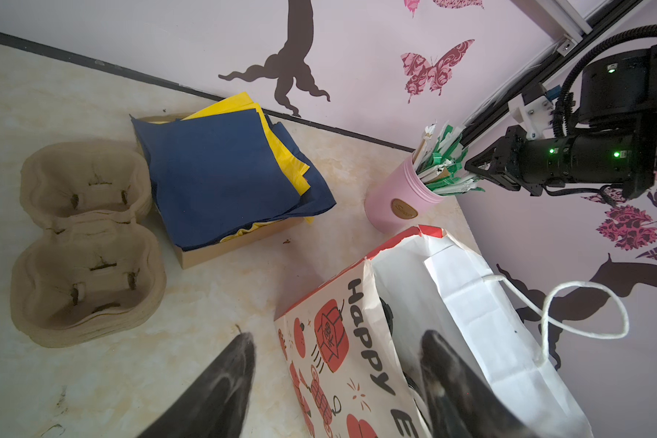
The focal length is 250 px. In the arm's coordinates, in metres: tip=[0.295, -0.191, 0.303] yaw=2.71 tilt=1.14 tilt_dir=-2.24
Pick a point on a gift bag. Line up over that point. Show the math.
Gift bag: at (354, 366)
Where the gripper would land: (228, 383)
Gap right in the image ≈ 0.056 m
Gap up in the image ≈ 0.002 m
Image right, in the arm's axes = (cos(yaw), sin(yaw)) = (cos(2.71), sin(2.71)) = (-0.908, 0.418)
Image up, in the arm's axes = (-sin(yaw), cos(yaw)) = (-0.418, -0.908)
Move = gap right × image right + gap up × image up = 0.056 × (-0.908, 0.418) + 0.002 × (-0.418, -0.908) = (-0.052, 0.022) m
New position = tip + move = (0.295, -0.191) + (-0.052, 0.022) = (0.243, -0.169) m
Distance to move = √((-0.052)² + 0.022²) = 0.056 m
Lined up already (within 0.02 m)? 0.056 ≥ 0.02, so no
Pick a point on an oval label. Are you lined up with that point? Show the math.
Oval label: at (403, 210)
Where the gripper would land: (228, 383)
Gap right in the image ≈ 0.258 m
Gap up in the image ≈ 0.264 m
Image right, in the arm's axes = (cos(yaw), sin(yaw)) = (cos(2.71), sin(2.71)) = (-0.908, 0.418)
Image up, in the arm's axes = (-sin(yaw), cos(yaw)) = (-0.418, -0.908)
Move = gap right × image right + gap up × image up = 0.258 × (-0.908, 0.418) + 0.264 × (-0.418, -0.908) = (-0.345, -0.132) m
New position = tip + move = (0.295, -0.191) + (-0.345, -0.132) = (-0.050, -0.323) m
Distance to move = √((-0.345)² + (-0.132)²) = 0.369 m
Lined up (within 0.02 m)? 0.369 ≥ 0.02, so no
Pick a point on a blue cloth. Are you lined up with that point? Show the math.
Blue cloth: at (222, 186)
Where the gripper would land: (228, 383)
Gap right in the image ≈ -0.067 m
Gap up in the image ≈ 0.232 m
Image right, in the arm's axes = (cos(yaw), sin(yaw)) = (cos(2.71), sin(2.71)) = (-0.908, 0.418)
Image up, in the arm's axes = (-sin(yaw), cos(yaw)) = (-0.418, -0.908)
Move = gap right × image right + gap up × image up = -0.067 × (-0.908, 0.418) + 0.232 × (-0.418, -0.908) = (-0.036, -0.239) m
New position = tip + move = (0.295, -0.191) + (-0.036, -0.239) = (0.259, -0.430) m
Distance to move = √((-0.036)² + (-0.239)²) = 0.242 m
Lined up (within 0.02 m)? 0.242 ≥ 0.02, so no
